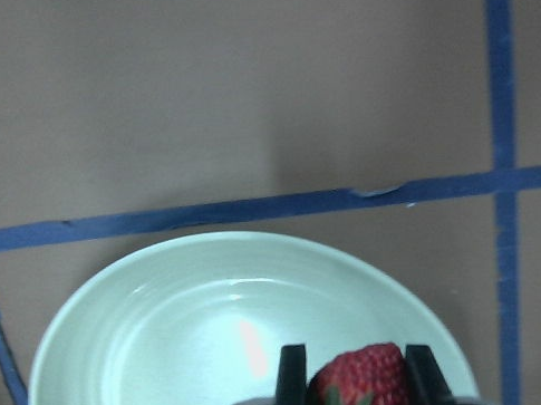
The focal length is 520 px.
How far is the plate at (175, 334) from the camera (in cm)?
22.2
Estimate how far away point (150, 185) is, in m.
0.22
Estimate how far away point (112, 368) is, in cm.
23.8
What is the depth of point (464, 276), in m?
0.23
